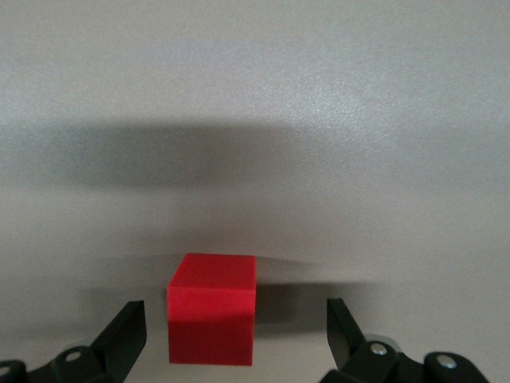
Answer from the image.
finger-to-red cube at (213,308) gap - 5 centimetres
